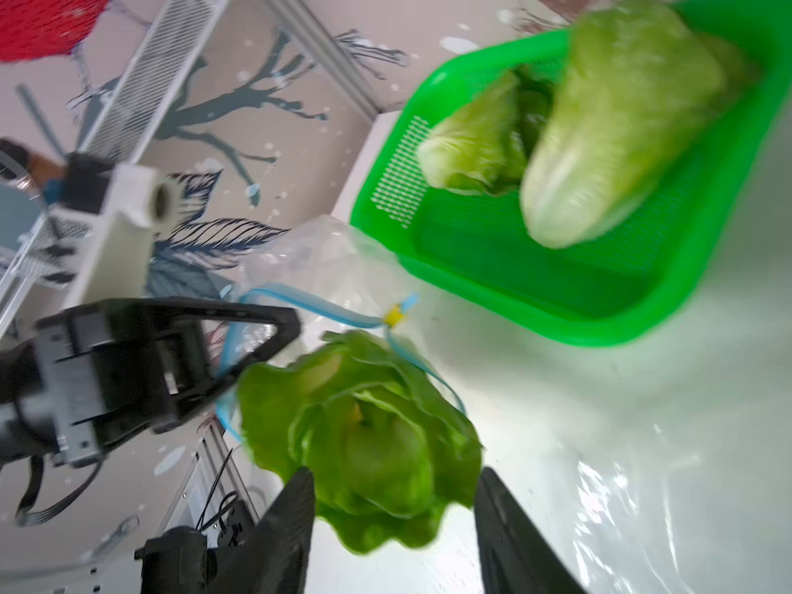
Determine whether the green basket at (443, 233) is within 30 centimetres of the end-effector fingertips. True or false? False.
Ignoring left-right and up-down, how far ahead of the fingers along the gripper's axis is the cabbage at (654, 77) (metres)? 0.19 metres along the approach axis.
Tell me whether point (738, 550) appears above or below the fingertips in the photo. In the photo, point (738, 550) is below the fingertips.
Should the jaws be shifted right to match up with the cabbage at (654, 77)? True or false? True.
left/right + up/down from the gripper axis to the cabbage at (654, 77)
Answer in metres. You'd move 0.17 metres right and 0.11 metres up.
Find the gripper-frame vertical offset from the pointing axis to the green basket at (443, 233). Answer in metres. Move 0.05 metres down.
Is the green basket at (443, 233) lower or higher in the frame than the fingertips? In the frame, the green basket at (443, 233) appears higher than the fingertips.
